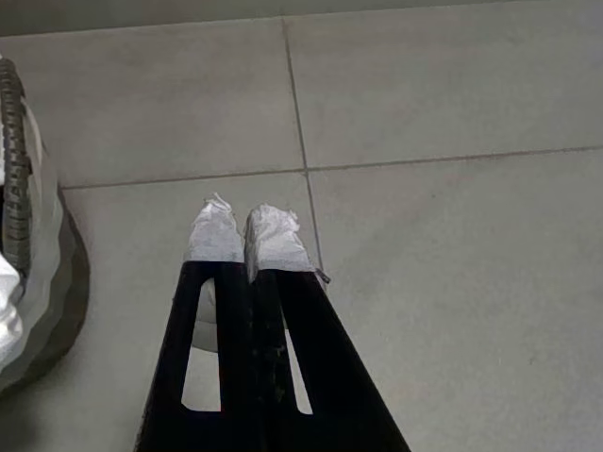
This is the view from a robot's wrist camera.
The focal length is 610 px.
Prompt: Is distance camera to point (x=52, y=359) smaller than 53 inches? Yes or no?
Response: yes

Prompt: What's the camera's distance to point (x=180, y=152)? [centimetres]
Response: roughly 76.7 centimetres

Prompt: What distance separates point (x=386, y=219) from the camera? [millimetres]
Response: roughly 775 millimetres

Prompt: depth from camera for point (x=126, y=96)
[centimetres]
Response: roughly 78.3 centimetres

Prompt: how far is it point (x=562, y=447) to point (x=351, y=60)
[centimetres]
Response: roughly 52.7 centimetres

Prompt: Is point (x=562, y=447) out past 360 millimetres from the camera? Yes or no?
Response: yes

